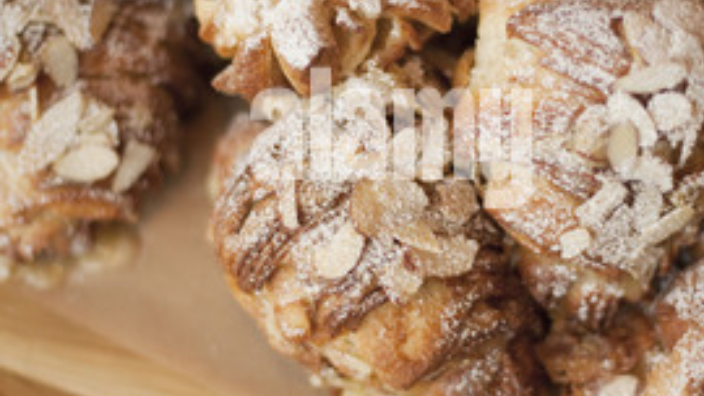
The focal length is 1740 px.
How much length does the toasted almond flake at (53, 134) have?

close to 23 millimeters

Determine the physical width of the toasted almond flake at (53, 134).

Maybe 10 millimeters.

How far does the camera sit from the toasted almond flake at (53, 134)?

Estimated at 435 millimeters.

